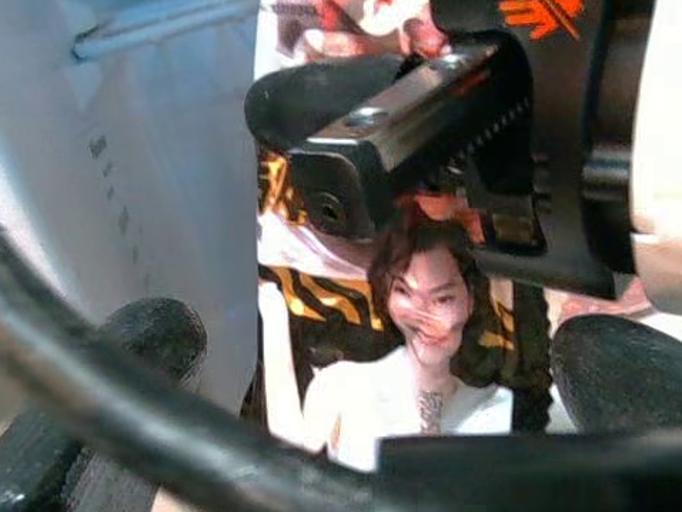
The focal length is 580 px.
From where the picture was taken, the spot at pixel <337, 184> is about 9.3 cm away.
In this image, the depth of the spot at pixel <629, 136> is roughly 8.8 cm.
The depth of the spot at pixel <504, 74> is 10.4 cm.
